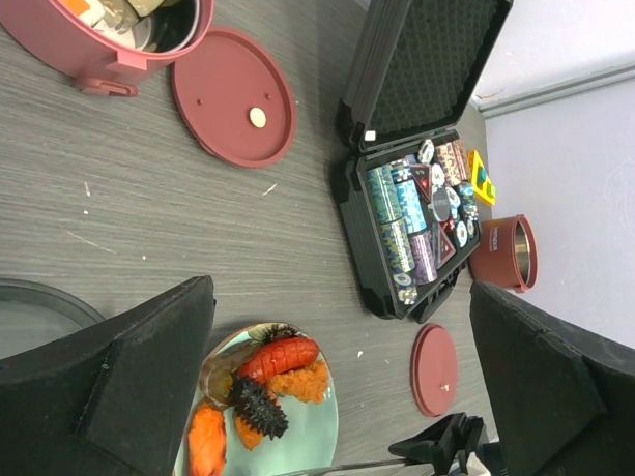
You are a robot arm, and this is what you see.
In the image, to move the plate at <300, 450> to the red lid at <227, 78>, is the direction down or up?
up
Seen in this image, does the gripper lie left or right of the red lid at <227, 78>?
right
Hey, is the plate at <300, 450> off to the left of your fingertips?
yes
